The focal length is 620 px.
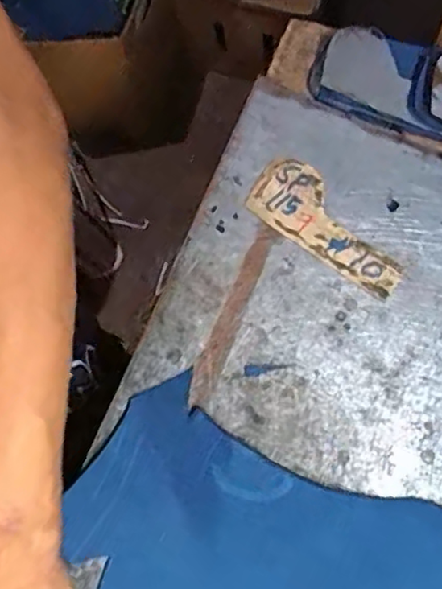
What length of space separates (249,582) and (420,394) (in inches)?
6.60

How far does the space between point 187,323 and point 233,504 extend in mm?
127

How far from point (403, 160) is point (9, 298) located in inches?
11.97

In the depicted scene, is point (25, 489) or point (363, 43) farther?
point (363, 43)

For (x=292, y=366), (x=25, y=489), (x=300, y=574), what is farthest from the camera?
(x=292, y=366)

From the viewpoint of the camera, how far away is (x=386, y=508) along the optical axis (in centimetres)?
39.5

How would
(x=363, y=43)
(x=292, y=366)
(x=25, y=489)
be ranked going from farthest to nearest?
(x=363, y=43) > (x=292, y=366) > (x=25, y=489)

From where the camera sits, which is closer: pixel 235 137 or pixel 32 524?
pixel 32 524

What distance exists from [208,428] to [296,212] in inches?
6.70

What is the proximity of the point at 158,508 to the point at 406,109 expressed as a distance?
34.3 centimetres

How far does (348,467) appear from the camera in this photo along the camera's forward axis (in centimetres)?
41.2

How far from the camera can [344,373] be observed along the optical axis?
1.412 feet

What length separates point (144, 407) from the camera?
1.401ft

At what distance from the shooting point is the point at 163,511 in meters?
0.412

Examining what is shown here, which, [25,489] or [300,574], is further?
[300,574]

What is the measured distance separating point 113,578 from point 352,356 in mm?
212

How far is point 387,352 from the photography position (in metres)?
0.433

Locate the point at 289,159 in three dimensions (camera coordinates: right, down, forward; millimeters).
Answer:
(54, -105, 471)

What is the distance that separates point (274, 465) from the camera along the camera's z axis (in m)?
0.413

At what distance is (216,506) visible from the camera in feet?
1.343

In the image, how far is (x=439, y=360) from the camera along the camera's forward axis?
42.9cm

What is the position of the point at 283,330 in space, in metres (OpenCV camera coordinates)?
(0.046, 0.025, 0.440)

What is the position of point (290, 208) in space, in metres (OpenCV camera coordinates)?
(0.053, -0.066, 0.461)
